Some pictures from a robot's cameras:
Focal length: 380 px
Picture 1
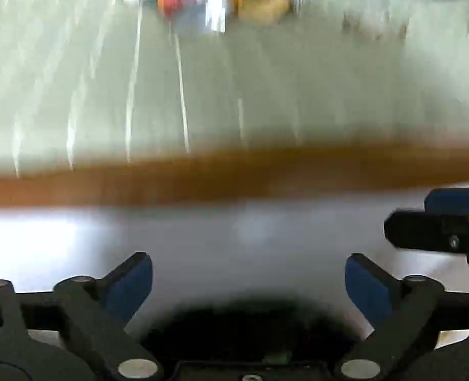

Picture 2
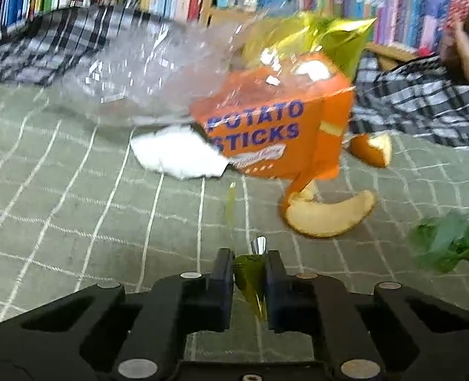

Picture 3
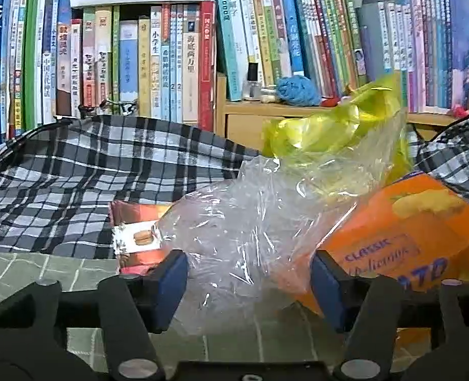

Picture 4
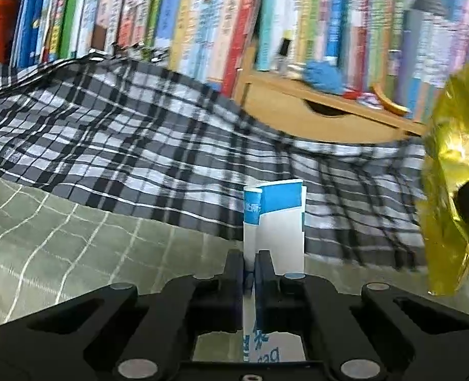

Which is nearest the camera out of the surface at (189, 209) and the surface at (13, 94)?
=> The surface at (189, 209)
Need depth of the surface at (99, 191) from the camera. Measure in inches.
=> 13.5 inches
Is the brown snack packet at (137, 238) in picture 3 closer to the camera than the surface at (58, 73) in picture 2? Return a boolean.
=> True
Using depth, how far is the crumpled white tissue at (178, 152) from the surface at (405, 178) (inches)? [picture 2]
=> 8.4 inches
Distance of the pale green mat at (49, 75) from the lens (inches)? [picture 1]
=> 8.3 inches
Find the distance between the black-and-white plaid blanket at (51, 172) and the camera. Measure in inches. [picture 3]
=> 18.0 inches
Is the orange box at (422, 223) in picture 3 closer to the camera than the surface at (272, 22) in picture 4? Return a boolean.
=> True
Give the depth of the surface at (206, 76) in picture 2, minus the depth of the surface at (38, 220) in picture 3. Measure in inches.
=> -4.1 inches
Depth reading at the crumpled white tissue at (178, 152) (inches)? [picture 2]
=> 10.1 inches
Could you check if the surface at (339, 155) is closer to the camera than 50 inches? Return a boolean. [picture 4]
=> True
